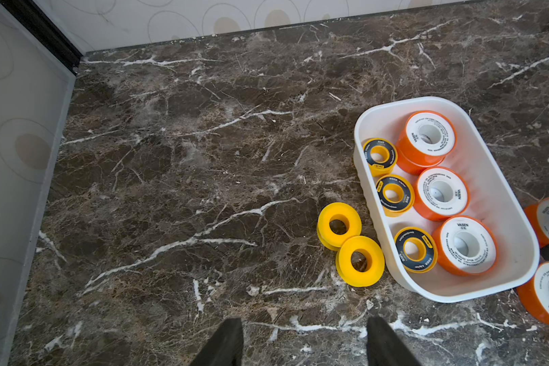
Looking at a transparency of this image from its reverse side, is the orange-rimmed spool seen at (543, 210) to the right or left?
Left.
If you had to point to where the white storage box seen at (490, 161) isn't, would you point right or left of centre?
Left.
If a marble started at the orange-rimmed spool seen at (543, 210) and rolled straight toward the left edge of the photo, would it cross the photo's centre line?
Yes.
